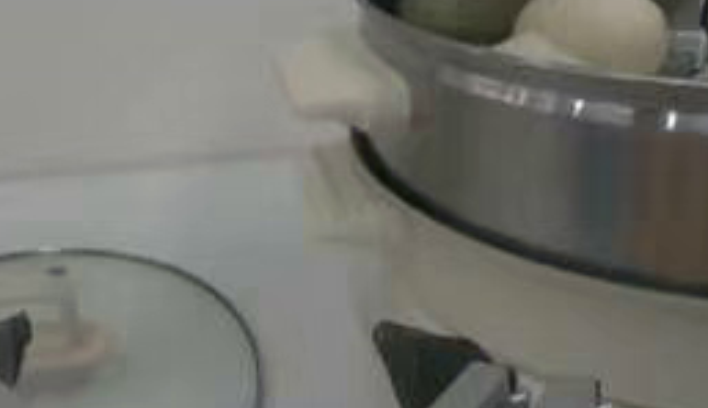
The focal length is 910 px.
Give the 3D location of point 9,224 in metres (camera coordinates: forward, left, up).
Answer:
(0.650, 0.256, -0.017)

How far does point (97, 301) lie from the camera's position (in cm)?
56.1

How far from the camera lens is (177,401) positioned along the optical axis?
48.7 cm

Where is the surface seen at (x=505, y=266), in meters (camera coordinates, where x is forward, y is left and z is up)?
(0.346, -0.052, -0.021)

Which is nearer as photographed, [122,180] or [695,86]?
[695,86]

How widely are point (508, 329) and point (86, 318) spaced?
0.283 m

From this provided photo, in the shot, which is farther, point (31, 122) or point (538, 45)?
point (31, 122)

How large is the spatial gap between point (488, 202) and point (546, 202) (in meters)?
0.024

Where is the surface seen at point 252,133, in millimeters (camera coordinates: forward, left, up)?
(742, 84, 57)

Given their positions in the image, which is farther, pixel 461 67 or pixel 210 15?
pixel 210 15

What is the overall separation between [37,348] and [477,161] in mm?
268

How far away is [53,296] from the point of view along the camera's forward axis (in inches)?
18.97

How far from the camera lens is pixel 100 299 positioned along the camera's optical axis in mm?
564

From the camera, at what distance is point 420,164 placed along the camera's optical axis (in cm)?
36.3

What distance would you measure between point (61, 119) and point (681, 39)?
1.476 ft

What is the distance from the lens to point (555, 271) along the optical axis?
332mm

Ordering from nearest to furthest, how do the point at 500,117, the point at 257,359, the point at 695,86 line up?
the point at 695,86 < the point at 500,117 < the point at 257,359

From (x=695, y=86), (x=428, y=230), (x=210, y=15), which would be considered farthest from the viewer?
(x=210, y=15)

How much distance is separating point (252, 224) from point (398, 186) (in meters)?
0.284

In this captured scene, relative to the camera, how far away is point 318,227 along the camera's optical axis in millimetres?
398

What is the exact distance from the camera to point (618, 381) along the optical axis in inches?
13.85

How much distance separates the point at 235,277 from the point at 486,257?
0.884 feet

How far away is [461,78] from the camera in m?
0.327
